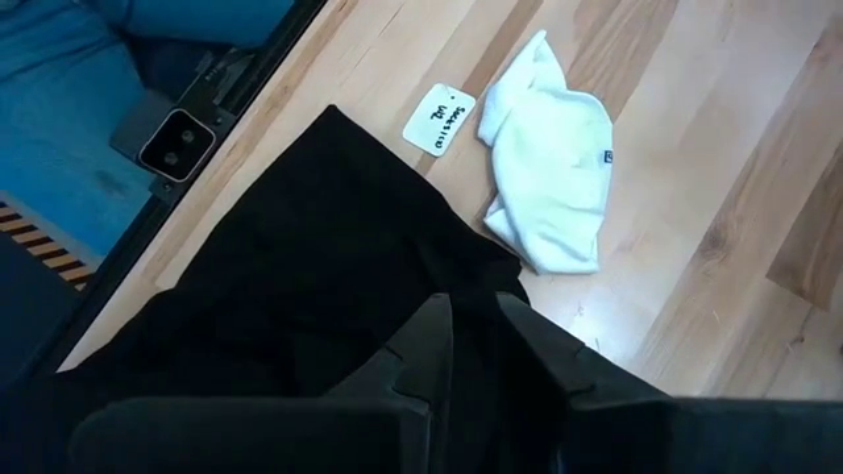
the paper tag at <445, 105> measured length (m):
0.050
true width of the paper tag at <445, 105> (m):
0.033
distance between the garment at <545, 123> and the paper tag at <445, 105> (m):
0.070
